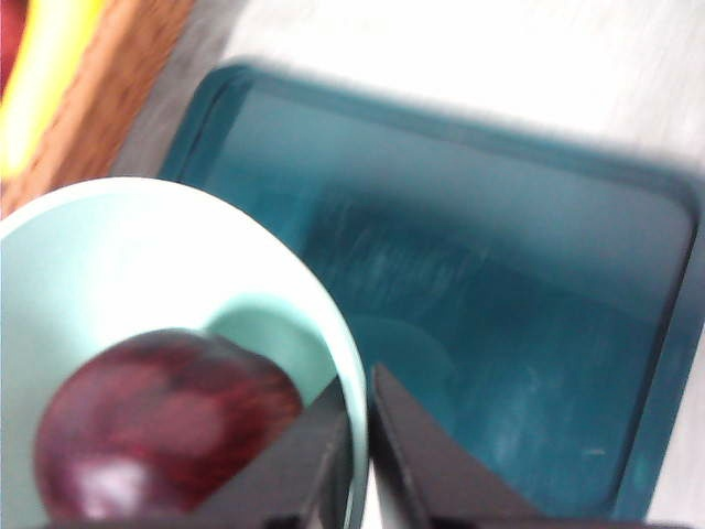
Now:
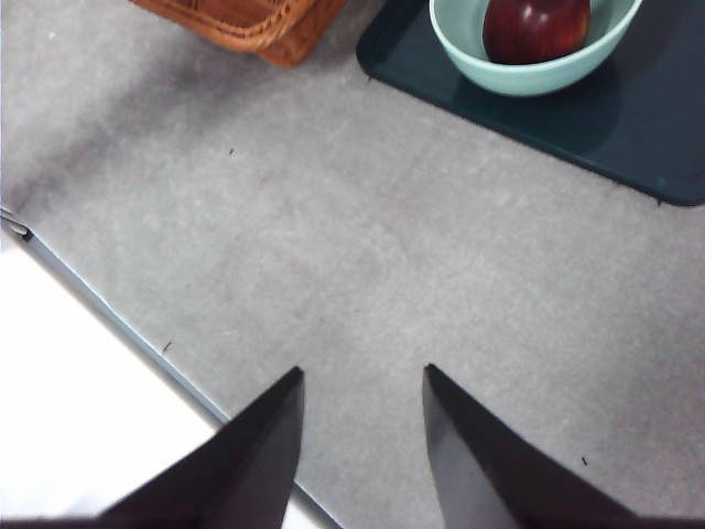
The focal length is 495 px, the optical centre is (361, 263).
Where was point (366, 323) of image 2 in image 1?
out of view
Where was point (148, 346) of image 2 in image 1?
out of view
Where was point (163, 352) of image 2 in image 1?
out of view
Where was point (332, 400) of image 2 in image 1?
out of view
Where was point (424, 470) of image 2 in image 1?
out of view
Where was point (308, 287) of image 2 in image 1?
out of view
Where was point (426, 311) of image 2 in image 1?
out of view
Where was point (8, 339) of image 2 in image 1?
out of view
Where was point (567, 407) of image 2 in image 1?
out of view
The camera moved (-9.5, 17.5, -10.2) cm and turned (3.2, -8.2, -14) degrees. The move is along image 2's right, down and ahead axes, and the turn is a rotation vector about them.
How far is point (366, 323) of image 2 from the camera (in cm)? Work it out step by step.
In image 1: out of view, so can't triangulate
Depth by eye: about 31.1 cm
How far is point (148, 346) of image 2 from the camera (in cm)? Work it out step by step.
In image 1: out of view, so can't triangulate
Depth by eye: about 35.7 cm
